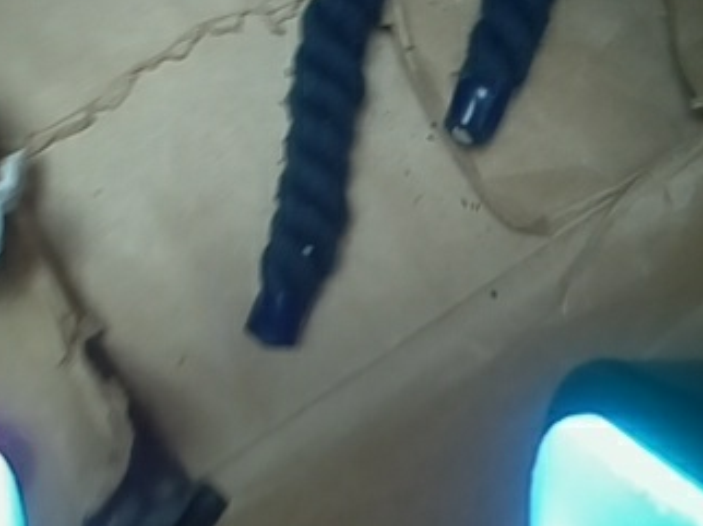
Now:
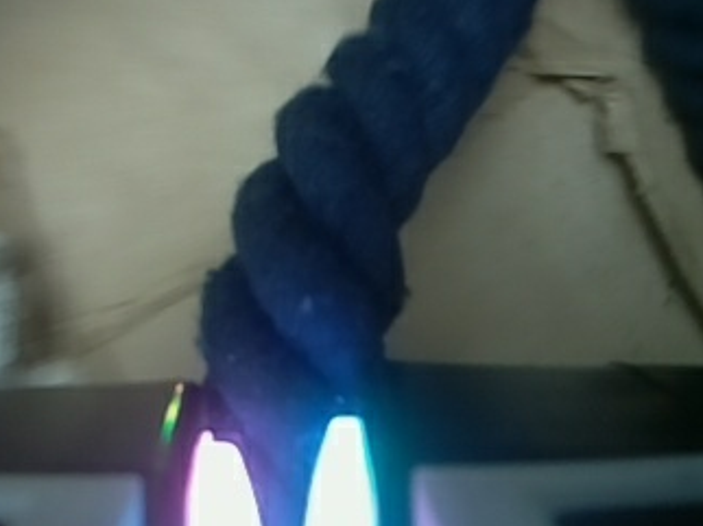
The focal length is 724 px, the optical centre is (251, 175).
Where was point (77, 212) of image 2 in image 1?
[11, 68]
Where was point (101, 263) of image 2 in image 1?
[28, 104]
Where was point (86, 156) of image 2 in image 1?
[18, 27]
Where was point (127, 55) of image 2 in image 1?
out of view
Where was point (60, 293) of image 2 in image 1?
out of view
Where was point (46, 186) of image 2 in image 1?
out of view
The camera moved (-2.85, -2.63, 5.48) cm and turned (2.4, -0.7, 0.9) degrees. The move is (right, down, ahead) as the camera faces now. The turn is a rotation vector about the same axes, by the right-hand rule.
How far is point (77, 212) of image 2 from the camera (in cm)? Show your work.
In image 1: (11, 68)
Lens distortion: small
Without the rotation = (11, 68) rotated by (-2.4, 0.7, -0.9) degrees = (21, 103)
Disparity in y = 103 − 212 = -109 px
Pixels from centre = 103 − 175 = -72 px
Depth = (focal length × move down − pixels from centre × move ahead) ÷ disparity = (724 × (-2.63) − (-72) × 5.48) ÷ (-109) = (-1904.12 − (-394.56)) ÷ (-109) = -1509.56 ÷ (-109) = 13.8 cm
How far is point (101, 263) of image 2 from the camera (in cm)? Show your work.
In image 1: (28, 104)
Lens distortion: small
Without the rotation = (28, 104) rotated by (-2.4, 0.7, -0.9) degrees = (37, 138)
Disparity in y = 138 − 263 = -125 px
Pixels from centre = 138 − 175 = -37 px
Depth = (focal length × move down − pixels from centre × move ahead) ÷ disparity = (724 × (-2.63) − (-37) × 5.48) ÷ (-125) = (-1904.12 − (-202.76)) ÷ (-125) = -1701.36 ÷ (-125) = 13.6 cm
